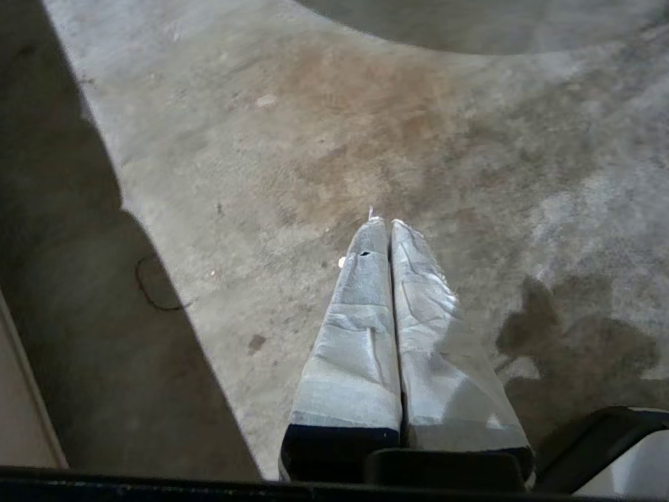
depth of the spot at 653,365 0.563 m
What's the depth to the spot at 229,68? 0.654 m
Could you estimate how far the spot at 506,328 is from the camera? 0.580 m
